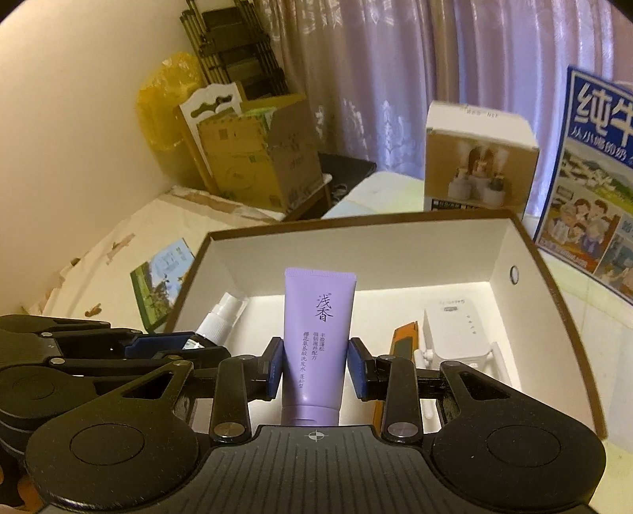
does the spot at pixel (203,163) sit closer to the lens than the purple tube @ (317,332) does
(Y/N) N.
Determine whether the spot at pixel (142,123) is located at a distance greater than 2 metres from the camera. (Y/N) N.
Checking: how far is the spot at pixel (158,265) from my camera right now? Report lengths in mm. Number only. 748
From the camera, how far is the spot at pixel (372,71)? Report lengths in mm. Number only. 1158
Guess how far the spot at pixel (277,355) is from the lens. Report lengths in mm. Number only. 123
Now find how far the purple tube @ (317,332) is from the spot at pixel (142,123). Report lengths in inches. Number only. 57.9
